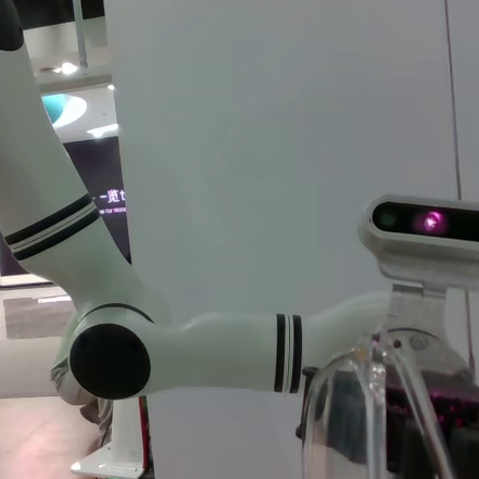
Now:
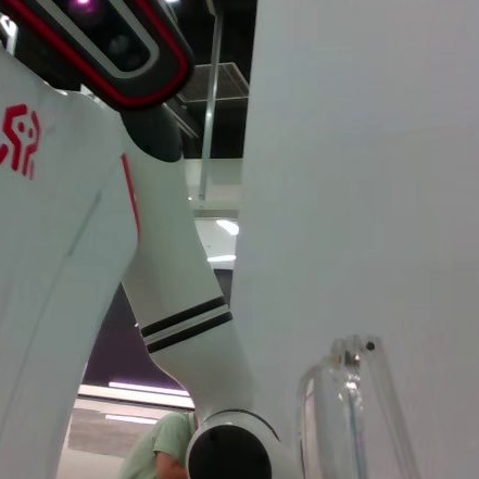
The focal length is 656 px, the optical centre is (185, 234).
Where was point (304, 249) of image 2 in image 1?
[186, 106]
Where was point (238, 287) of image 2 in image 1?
[127, 158]
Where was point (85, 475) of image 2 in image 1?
[28, 359]
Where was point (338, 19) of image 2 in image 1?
out of view
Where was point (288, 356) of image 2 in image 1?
[189, 217]
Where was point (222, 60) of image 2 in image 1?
out of view
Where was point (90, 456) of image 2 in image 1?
[30, 341]
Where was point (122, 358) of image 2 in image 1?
hidden
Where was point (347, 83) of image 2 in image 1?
out of view
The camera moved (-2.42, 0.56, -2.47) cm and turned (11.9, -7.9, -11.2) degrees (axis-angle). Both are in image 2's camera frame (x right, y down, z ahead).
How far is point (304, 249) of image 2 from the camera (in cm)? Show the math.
Match in image 1: (186, 106)
Lens distortion: small
Corrected for the turn = (186, 106) rotated by (-11.9, 7.9, 11.2) degrees = (287, 254)
Parallax in x = 287 - 304 = -17 px
Pixels from centre = 287 - 185 = 102 px
Depth = (focal length * move right - pixels from centre * move ahead) / parallax = (656 * (-2.42) - 102 * (-2.47)) / (-17) = (-1587.52 - (-251.94)) / (-17) = -1335.58 / (-17) = 78.6 cm
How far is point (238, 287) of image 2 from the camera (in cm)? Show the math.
Match in image 1: (127, 158)
Lens distortion: small
Corrected for the turn = (127, 158) rotated by (-11.9, 7.9, 11.2) degrees = (220, 293)
Parallax in x = 220 - 238 = -18 px
Pixels from centre = 220 - 185 = 35 px
Depth = (focal length * move right - pixels from centre * move ahead) / parallax = (656 * (-2.42) - 35 * (-2.47)) / (-18) = (-1587.52 - (-86.45)) / (-18) = -1501.07 / (-18) = 83.4 cm
